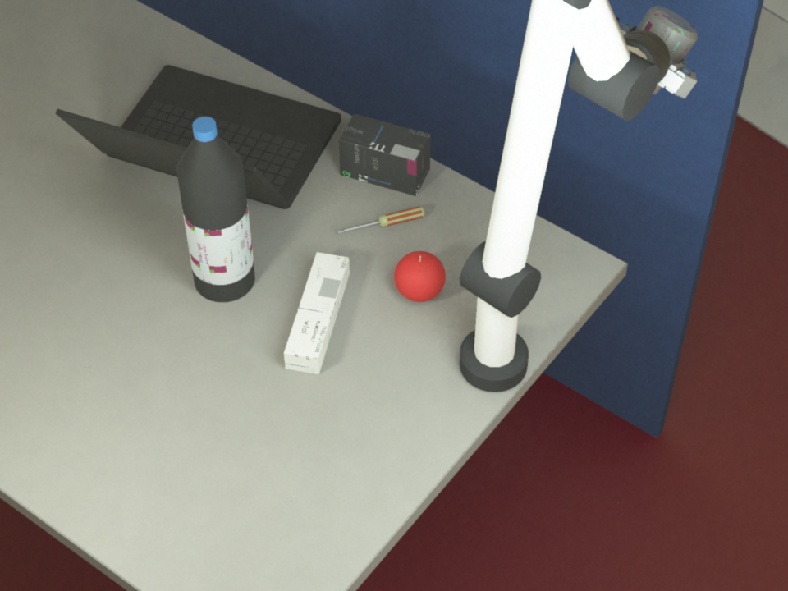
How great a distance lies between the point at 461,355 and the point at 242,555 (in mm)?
406

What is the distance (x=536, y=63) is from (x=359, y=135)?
0.623 m

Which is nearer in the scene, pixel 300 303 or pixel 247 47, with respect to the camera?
pixel 300 303

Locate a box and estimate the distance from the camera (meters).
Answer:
(384, 154), 2.322 meters

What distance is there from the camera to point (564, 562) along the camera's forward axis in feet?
9.267

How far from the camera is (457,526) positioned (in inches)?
113.06

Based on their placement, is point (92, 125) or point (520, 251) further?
point (92, 125)

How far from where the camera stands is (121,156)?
238.8 cm

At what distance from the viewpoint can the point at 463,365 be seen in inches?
84.03

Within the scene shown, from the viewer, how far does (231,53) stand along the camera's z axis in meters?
2.566

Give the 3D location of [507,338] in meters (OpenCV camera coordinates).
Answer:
(0.150, 0.057, 2.080)

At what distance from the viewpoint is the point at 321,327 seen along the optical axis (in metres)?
2.163

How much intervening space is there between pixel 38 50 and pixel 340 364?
815 millimetres

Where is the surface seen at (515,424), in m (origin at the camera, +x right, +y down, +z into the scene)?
(0.233, 0.248, 3.013)

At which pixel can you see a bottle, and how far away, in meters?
[216, 215], 2.095 meters

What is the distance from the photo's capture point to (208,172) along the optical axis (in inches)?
80.62

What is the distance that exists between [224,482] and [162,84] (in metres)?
0.749

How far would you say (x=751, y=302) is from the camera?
10.502 feet

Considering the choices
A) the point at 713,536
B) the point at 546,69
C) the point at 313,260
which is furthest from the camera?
the point at 713,536
